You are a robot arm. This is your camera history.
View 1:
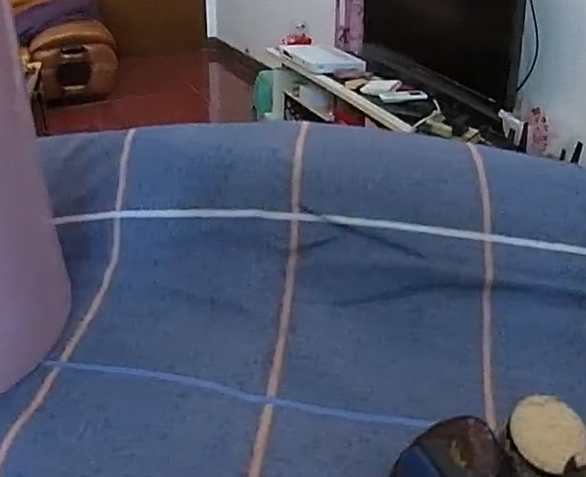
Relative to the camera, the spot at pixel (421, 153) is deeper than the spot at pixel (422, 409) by 6.1 centimetres.
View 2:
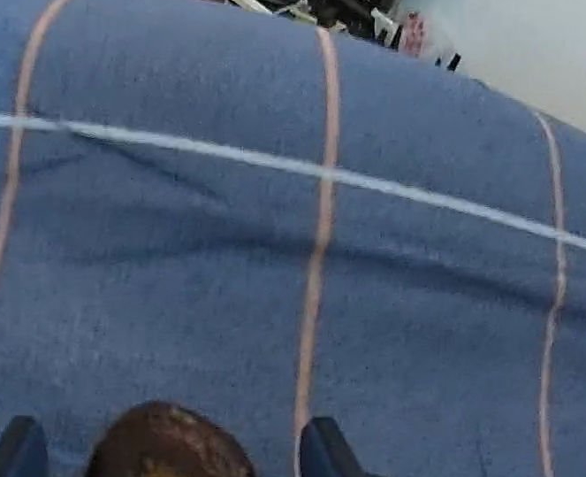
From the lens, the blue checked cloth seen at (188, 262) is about 14.6 centimetres away.
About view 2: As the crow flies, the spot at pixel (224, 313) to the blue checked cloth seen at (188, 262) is 1.7 centimetres.
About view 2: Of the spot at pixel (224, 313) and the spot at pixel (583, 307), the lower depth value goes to the spot at pixel (224, 313).
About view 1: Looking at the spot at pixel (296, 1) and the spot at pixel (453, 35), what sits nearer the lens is the spot at pixel (453, 35).
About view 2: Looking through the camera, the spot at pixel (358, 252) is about 15.7 centimetres away.
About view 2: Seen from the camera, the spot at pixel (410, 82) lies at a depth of 17.5 centimetres.
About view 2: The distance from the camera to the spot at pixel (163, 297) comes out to 14.1 centimetres.
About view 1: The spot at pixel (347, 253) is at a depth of 24.1 centimetres.
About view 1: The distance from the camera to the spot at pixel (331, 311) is 23.2 centimetres.
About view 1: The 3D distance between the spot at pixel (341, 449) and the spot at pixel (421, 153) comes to 14.7 centimetres.
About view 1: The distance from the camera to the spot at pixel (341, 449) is 18.0 centimetres.
